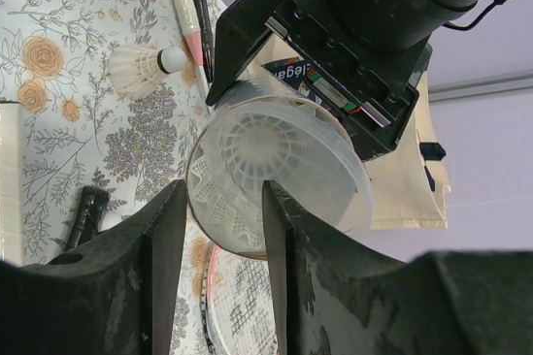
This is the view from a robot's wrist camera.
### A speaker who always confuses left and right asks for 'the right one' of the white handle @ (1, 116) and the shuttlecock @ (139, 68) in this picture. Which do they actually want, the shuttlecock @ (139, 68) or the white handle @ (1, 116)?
the white handle

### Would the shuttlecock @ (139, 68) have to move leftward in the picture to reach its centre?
no

